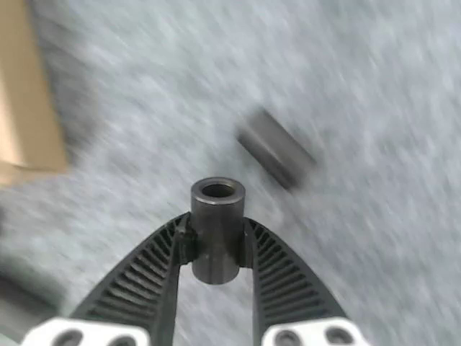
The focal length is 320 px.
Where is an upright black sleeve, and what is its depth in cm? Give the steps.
Location: (217, 231)
Endpoints: (217, 176), (218, 284)
Apparent size = √((218 − 217)² + (284 − 176)²) = 108 px
Physical size ≈ 4.0 cm
Depth = focal length × physical size / apparent size = 320 × 4.0 / 108 = 11.9 cm
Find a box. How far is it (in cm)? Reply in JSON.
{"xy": [29, 108], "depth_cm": 13.5}
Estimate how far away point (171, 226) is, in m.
0.120
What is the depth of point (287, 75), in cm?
16.0
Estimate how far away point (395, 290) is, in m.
0.147
